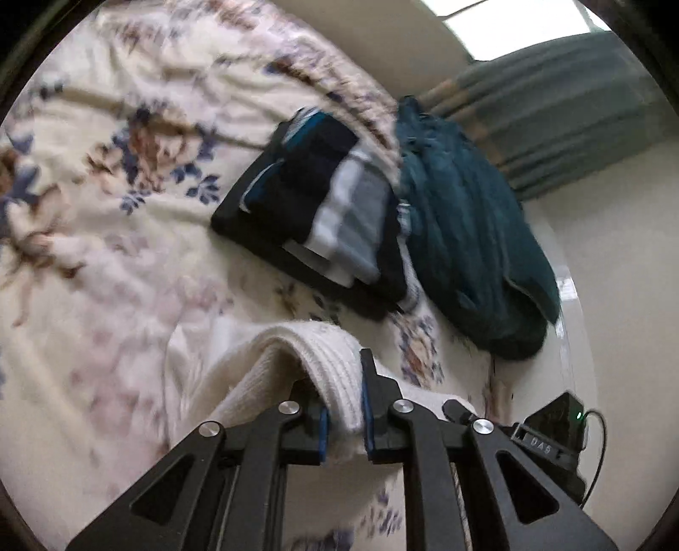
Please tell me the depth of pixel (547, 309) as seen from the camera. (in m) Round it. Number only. 0.62
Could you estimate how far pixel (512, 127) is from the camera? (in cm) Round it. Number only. 105
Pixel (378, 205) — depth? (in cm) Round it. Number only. 38
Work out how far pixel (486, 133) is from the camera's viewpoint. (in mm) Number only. 1138
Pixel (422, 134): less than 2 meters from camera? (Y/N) Y
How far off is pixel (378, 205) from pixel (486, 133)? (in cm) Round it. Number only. 132
